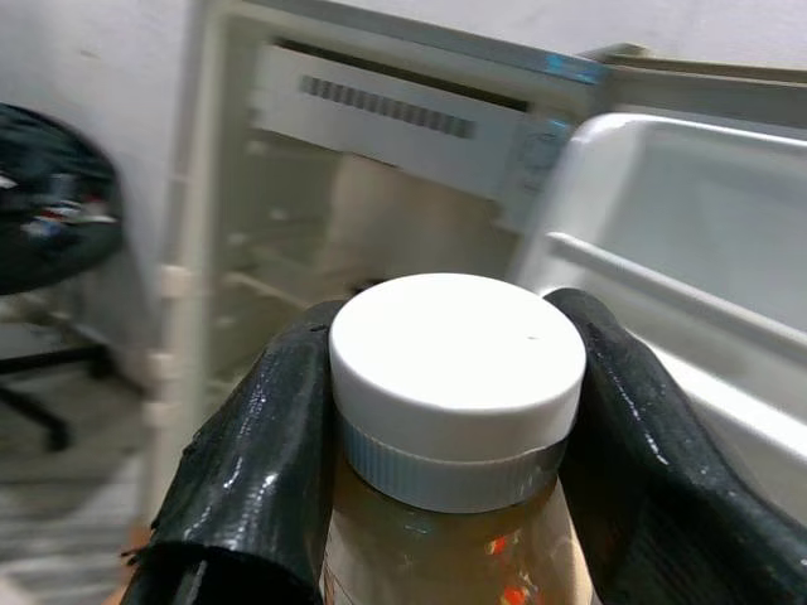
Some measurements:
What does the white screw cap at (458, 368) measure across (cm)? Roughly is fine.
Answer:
The white screw cap at (458, 368): about 3cm.
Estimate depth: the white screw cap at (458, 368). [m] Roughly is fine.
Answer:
About 0.07m.
